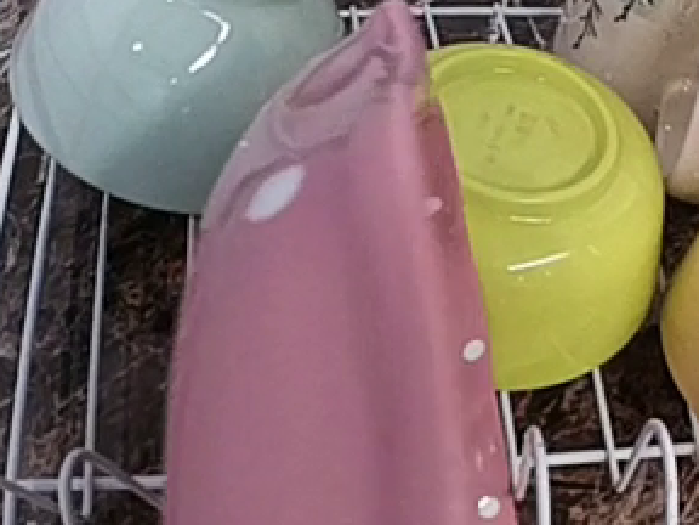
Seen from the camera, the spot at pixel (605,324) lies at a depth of 0.219 m.
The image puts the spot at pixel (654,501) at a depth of 0.244 m.
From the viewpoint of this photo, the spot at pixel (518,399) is 0.259 m away.
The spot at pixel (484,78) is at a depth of 0.236 m.
